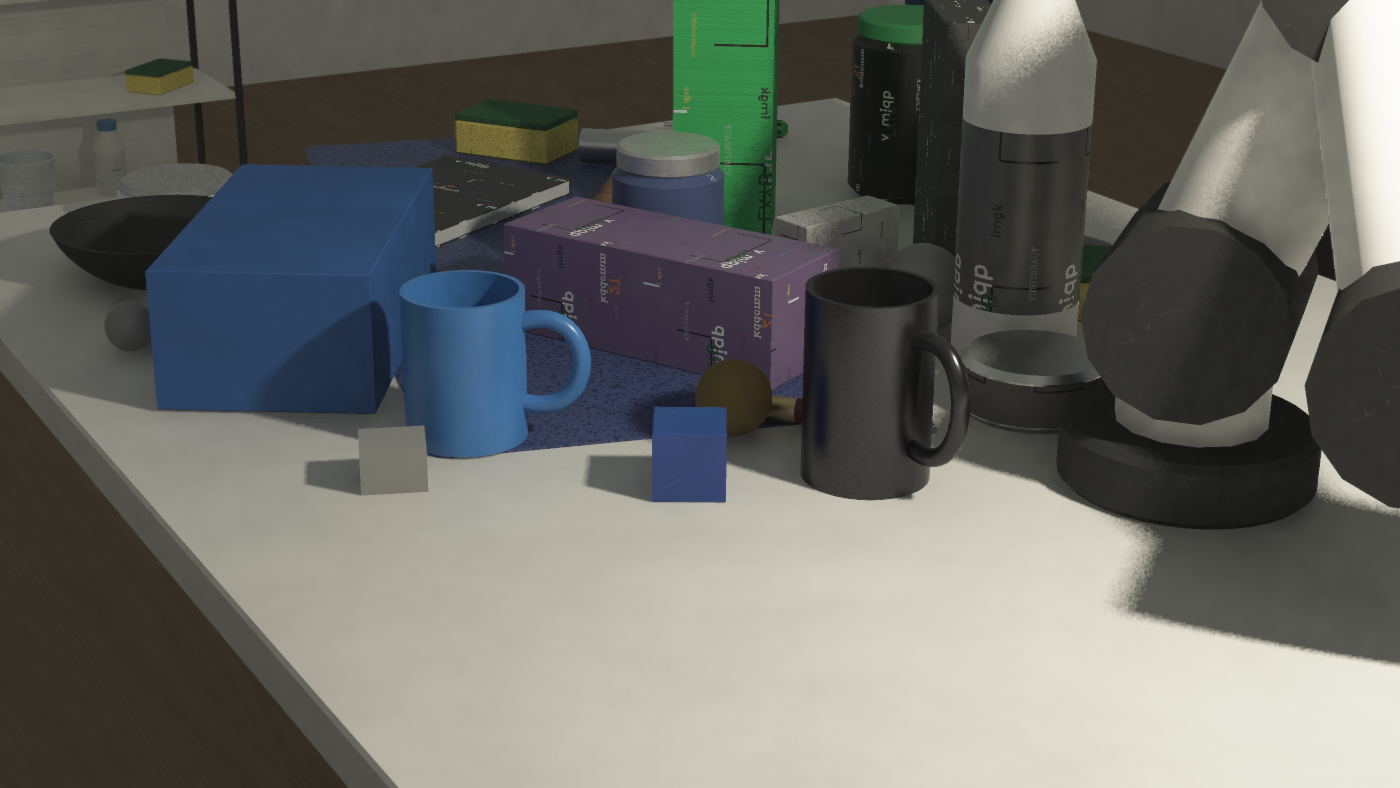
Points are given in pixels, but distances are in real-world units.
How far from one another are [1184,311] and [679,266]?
0.330 m

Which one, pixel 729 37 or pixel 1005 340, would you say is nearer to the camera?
pixel 1005 340

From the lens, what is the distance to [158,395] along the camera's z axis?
1241 millimetres

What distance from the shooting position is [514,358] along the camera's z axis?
3.869 feet

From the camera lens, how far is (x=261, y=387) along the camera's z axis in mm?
1237

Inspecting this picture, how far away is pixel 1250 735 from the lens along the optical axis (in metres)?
0.914

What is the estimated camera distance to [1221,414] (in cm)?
108.8

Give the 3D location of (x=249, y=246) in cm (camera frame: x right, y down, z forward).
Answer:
(-26.0, -8.5, 125.7)

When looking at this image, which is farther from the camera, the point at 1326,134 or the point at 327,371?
the point at 327,371

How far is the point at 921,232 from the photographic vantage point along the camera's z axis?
1.490 m

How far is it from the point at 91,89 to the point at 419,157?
1759mm

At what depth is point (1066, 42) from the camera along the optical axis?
4.080 feet

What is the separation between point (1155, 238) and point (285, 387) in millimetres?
493

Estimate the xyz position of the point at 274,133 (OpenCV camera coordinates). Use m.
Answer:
(-0.881, -0.539, 4.509)

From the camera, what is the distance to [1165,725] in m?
0.921

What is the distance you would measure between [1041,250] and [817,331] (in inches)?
8.57

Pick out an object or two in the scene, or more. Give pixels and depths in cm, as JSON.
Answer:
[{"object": "block", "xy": [393, 460], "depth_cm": 113.4}, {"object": "ball", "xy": [736, 394], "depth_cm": 118.9}]
